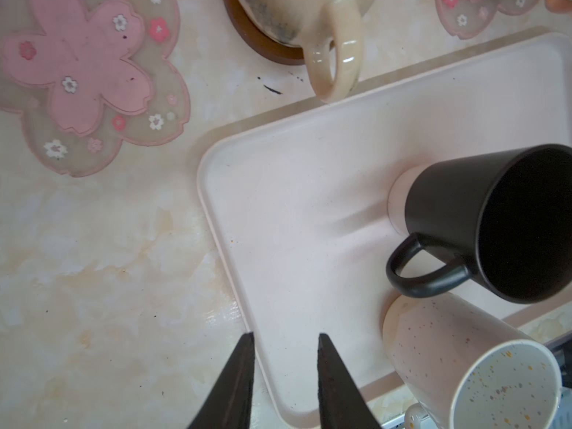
(1) Say the move that gets the fingers lined up with the brown wooden coaster at column 286, row 55. (Unit: centimeters)
Solution: Shift 0.4 centimetres to the right and 9.9 centimetres up.
(2) How much further along its pointing direction must the tool tip go to reach the level of the white speckled cup at column 482, row 376? (Unit: centimeters)
Solution: Close to 6.8 centimetres.
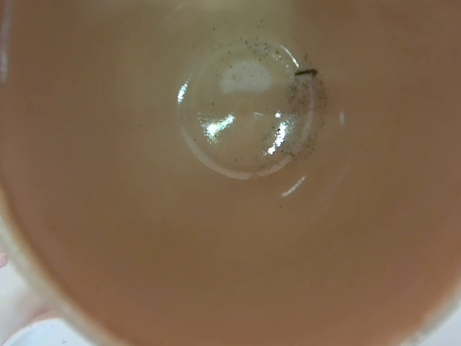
(3) Say the move that gets the fingers lined up with the cream mug at column 248, row 103. (Unit: centimeters)
Solution: Shift 0.3 centimetres to the right and 4.5 centimetres up.
(4) How much further along its pointing direction must the tool tip go to reach the level of the cream mug at column 248, row 103? (Unit: centimeters)
Solution: Close to 5.7 centimetres.
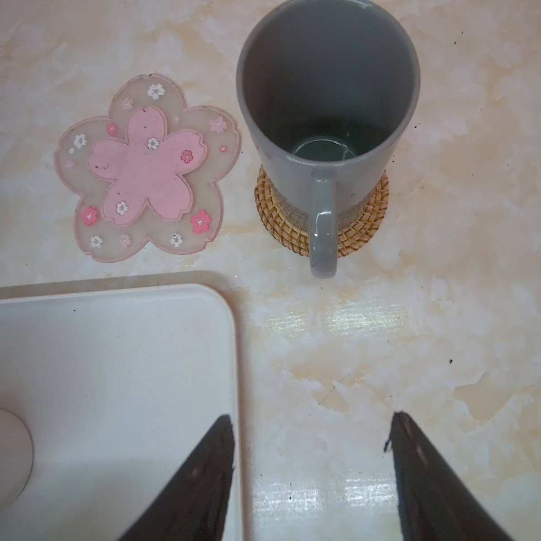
(5) Say the move that gets the fingers lined up with the grey cup at column 327, row 77. (Unit: centimeters)
Solution: Shift 1.2 centimetres to the right and 9.6 centimetres up.
(6) How much further along its pointing direction must the tool tip go to reach the level of the rattan coaster at column 291, row 235? (Unit: centimeters)
Solution: Close to 16.1 centimetres.
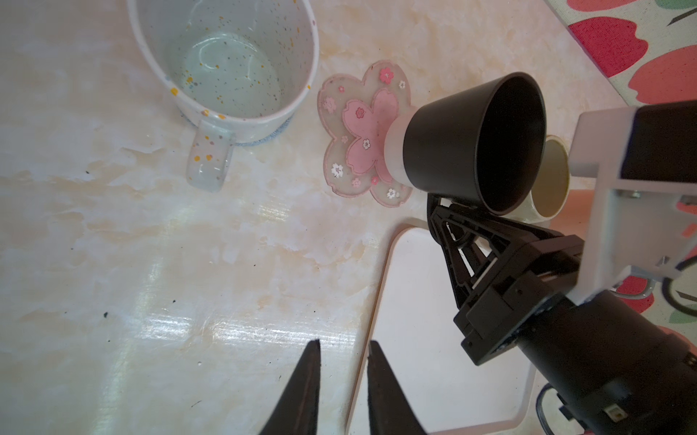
(7) Say the move that gets the fingers lined up with the white mug at column 233, row 55. (Unit: centimeters)
Solution: Shift 9.1 centimetres to the left and 10.7 centimetres up.
(8) How much further along its pointing direction must the tool tip go to reach the level of the white mug at column 233, row 55? (Unit: centimeters)
Solution: Close to 18.3 centimetres.
